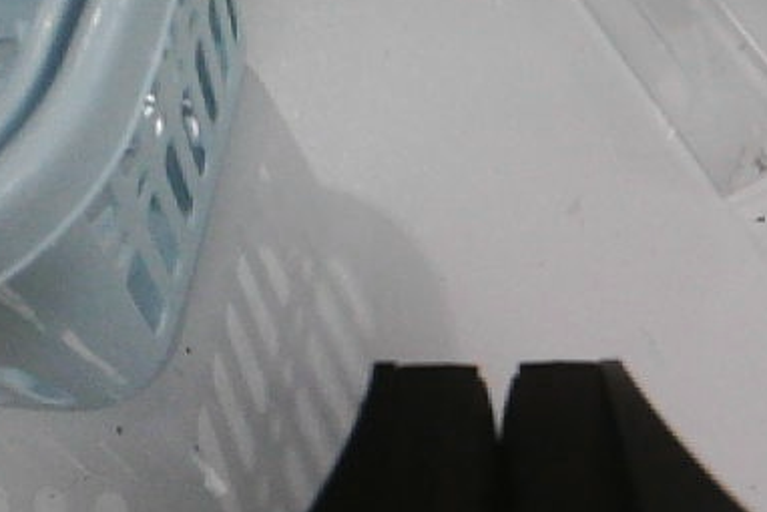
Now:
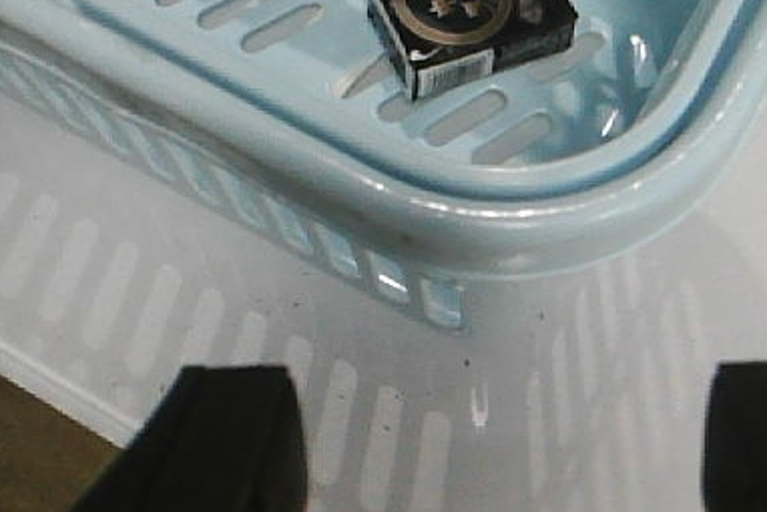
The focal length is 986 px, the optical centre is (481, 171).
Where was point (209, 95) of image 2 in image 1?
out of view
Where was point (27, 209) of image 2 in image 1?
out of view
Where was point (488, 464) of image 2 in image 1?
out of view
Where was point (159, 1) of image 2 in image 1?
out of view
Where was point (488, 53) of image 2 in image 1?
hidden
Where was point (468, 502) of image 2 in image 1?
out of view
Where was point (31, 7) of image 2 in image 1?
out of view
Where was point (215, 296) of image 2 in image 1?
out of view
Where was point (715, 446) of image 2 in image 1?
on the gripper
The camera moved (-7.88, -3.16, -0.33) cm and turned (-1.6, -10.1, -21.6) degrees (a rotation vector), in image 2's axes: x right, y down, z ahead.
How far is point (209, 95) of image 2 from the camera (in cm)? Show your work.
Same point in image 1: out of view, so can't triangulate
Depth by eye: about 20.1 cm
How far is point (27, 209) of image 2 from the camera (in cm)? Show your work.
Same point in image 1: out of view, so can't triangulate
Depth by eye: about 38.4 cm
